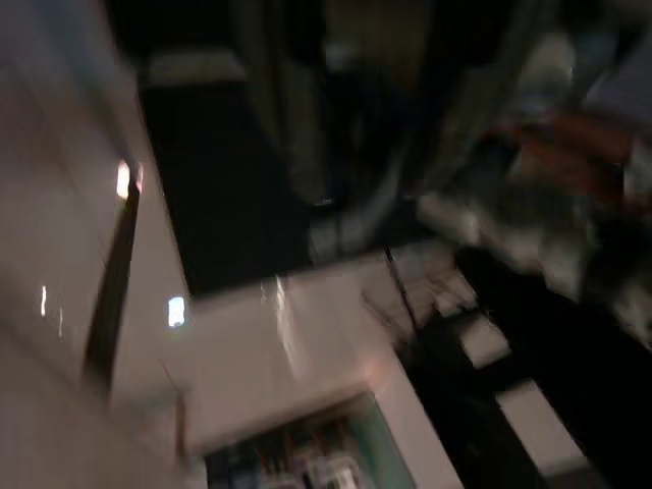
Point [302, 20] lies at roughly 6.1 centimetres from the camera.
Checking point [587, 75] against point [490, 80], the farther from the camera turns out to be point [587, 75].
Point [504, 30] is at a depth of 6.3 centimetres.
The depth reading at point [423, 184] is 8.7 centimetres.
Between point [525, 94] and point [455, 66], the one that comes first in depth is point [455, 66].
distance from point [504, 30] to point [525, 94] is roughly 6.8 centimetres
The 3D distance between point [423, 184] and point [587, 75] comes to 8.9 centimetres.
